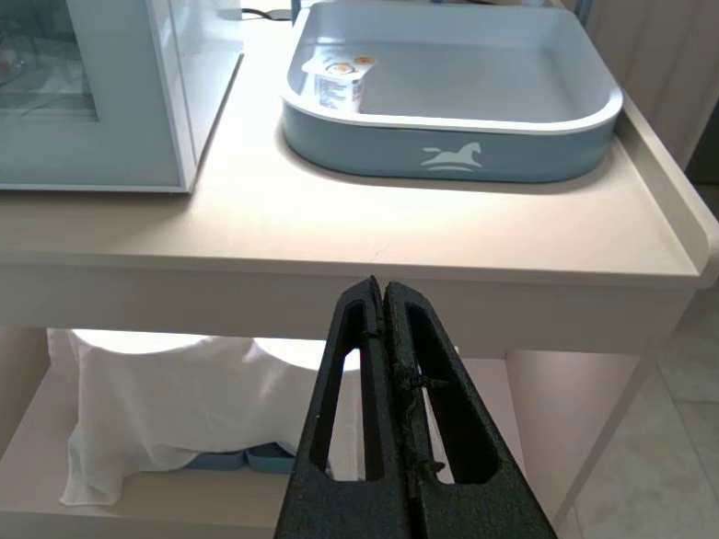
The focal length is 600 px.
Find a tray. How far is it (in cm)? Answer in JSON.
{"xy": [492, 102], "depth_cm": 68.9}
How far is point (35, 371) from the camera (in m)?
0.99
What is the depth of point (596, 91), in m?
0.62
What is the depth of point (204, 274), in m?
0.50
